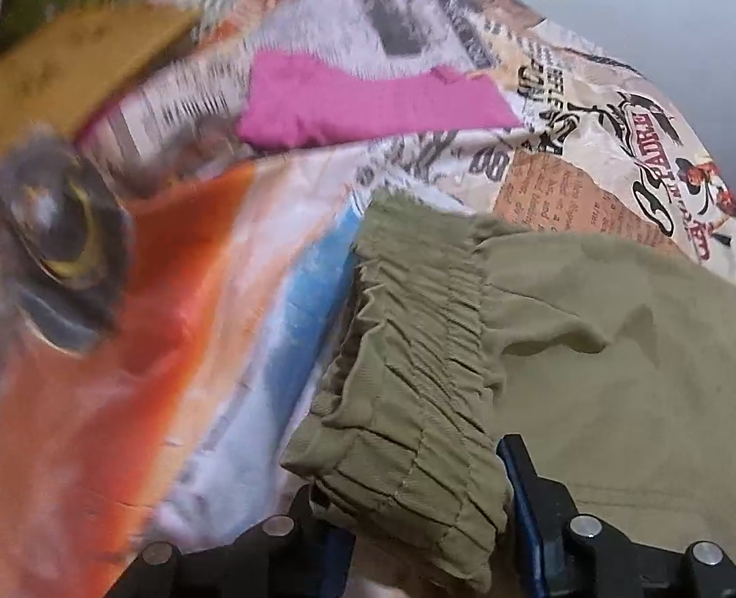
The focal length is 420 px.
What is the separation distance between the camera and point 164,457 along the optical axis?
0.17 metres

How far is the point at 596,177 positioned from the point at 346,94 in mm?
244

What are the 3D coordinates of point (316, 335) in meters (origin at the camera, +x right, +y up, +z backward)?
(-0.026, -0.018, -0.213)

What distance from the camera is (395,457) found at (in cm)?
8.5

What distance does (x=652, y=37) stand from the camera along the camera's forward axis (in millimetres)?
1033

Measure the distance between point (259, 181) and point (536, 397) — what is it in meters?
0.20

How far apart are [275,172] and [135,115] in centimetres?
12.4

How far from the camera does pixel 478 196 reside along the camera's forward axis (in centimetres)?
28.3

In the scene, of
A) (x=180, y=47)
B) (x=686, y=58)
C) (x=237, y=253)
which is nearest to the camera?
(x=237, y=253)

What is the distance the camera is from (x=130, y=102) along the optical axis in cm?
24.9

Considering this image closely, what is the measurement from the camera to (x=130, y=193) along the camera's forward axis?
0.25m

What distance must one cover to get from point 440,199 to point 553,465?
0.19 m

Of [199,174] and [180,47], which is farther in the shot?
[180,47]

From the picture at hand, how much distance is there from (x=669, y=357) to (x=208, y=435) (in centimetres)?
25.6

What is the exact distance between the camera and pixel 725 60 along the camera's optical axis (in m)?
0.96

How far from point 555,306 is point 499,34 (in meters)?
0.50

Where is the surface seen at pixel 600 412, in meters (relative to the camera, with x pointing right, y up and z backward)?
(0.095, -0.046, -0.147)

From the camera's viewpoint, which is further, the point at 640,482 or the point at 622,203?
the point at 622,203

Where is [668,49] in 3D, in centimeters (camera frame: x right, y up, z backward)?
(105.2, 99.4, -104.3)

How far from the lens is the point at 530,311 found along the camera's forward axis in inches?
6.20

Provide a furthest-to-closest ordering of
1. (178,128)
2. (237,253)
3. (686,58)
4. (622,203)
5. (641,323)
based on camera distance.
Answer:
(686,58)
(622,203)
(178,128)
(237,253)
(641,323)

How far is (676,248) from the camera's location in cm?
32.0

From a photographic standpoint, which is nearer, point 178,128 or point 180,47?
point 178,128
